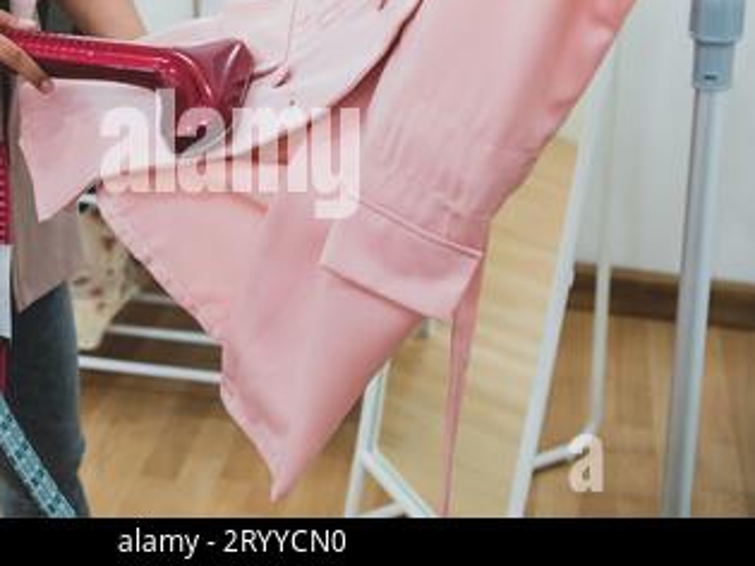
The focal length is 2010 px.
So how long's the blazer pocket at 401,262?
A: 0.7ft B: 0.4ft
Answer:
B
